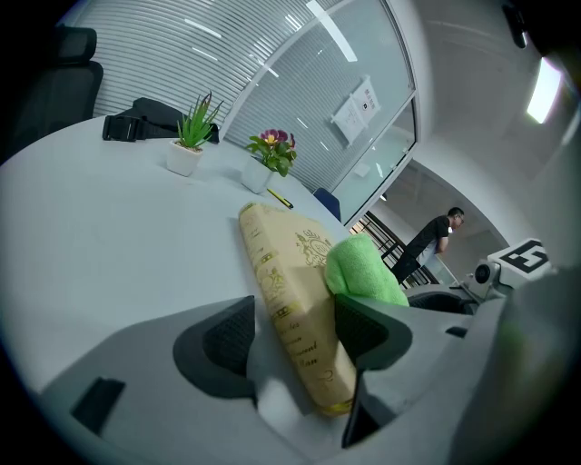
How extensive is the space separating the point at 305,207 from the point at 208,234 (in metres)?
0.386

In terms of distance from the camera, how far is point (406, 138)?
1278mm

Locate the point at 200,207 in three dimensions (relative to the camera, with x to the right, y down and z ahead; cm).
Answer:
(-12.2, -3.1, 16.0)

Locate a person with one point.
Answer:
[431,241]

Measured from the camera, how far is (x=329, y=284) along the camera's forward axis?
0.111 metres

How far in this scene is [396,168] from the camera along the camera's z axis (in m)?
1.395

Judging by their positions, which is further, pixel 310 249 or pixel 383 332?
pixel 310 249

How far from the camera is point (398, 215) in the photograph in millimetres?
2278

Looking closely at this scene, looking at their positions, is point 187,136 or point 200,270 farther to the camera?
point 187,136

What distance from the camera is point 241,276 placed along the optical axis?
127mm

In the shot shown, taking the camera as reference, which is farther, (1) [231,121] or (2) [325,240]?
(1) [231,121]

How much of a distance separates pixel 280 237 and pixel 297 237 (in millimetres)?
28

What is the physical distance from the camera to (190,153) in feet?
0.535

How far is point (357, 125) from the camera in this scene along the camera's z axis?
0.864 meters

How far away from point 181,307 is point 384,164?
1972 millimetres

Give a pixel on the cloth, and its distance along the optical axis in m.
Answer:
(362, 273), 0.086 m

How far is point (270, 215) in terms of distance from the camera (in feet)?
0.540

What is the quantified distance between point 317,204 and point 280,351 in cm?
63.8

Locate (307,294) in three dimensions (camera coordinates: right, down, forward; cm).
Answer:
(1.2, 5.1, 10.3)
